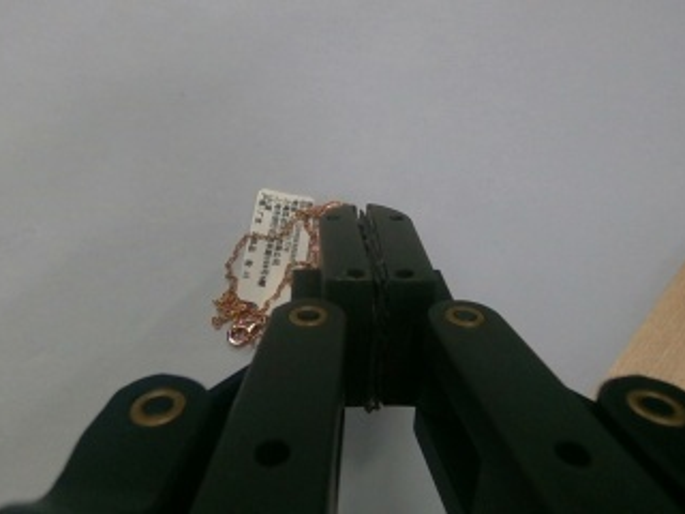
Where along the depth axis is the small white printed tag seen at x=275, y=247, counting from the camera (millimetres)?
116 mm
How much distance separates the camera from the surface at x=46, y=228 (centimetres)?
11.2 cm
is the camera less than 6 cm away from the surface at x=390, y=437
Nope
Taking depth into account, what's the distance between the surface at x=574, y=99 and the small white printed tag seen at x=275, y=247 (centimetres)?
10.5 cm
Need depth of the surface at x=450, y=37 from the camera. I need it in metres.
0.147 m
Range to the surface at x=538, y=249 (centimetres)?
12.7 cm
